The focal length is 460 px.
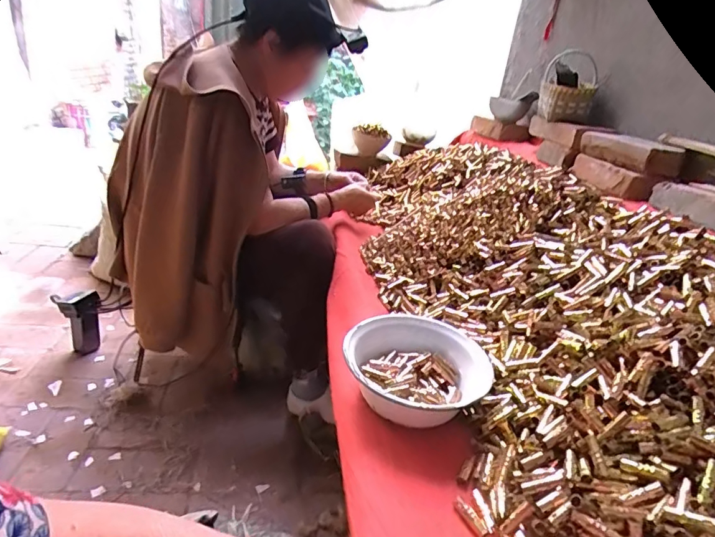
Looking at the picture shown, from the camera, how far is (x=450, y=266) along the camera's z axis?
841mm

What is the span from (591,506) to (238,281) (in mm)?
874

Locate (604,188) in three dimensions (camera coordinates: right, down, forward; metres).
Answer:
(0.501, -0.162, 0.930)

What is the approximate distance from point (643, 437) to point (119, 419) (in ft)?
3.559

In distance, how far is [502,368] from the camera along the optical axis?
0.594 meters

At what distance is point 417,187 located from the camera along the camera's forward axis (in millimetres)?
1343

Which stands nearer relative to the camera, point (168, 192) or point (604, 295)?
point (604, 295)

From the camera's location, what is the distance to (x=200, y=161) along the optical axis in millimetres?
1011

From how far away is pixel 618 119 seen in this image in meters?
1.111

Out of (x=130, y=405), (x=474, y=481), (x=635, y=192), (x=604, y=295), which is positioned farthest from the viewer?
(x=130, y=405)

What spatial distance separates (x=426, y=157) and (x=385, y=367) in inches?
38.25

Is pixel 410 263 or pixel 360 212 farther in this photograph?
pixel 360 212

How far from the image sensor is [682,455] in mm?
436

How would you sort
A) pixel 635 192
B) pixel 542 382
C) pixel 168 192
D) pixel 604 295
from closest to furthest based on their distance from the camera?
pixel 542 382
pixel 604 295
pixel 635 192
pixel 168 192

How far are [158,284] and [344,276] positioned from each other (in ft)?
1.745

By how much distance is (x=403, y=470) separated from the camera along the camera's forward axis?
48.3 cm

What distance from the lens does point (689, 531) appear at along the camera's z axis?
0.381 meters

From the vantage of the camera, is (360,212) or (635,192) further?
(360,212)

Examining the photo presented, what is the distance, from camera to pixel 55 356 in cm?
122.5

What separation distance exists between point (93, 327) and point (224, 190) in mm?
571

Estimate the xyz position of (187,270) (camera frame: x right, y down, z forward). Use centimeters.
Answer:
(-41.7, 0.4, 112.4)

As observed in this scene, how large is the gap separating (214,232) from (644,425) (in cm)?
87.8

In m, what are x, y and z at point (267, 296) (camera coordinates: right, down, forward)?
(-0.227, 0.070, 1.162)
